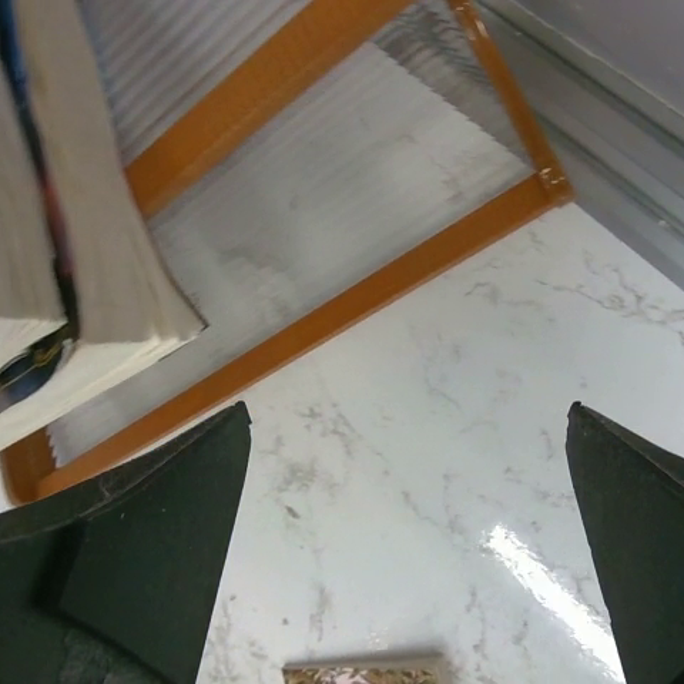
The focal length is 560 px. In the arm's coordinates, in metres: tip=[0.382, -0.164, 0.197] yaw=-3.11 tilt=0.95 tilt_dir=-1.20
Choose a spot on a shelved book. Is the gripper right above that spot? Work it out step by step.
Shelved book: pixel (46, 214)
Where the gripper would land: (543, 383)
Gap right in the picture ≈ -0.130 m
Gap up in the picture ≈ 0.066 m
Picture right, in the arm's axes = (cos(yaw), sin(yaw)) = (cos(-3.11), sin(-3.11)) = (-1.000, -0.032)
Picture up, in the arm's axes = (-sin(yaw), cos(yaw)) = (0.032, -1.000)
Move = gap right · picture right + gap up · picture up = -0.130 · (-1.000, -0.032) + 0.066 · (0.032, -1.000) = (0.132, -0.062) m
Target = tip + move = (0.382, -0.164) + (0.132, -0.062) = (0.514, -0.226) m
Distance to move = √(0.132² + (-0.062)²) = 0.146 m
Lined up (within 0.02 m)? 0.146 ≥ 0.02, so no
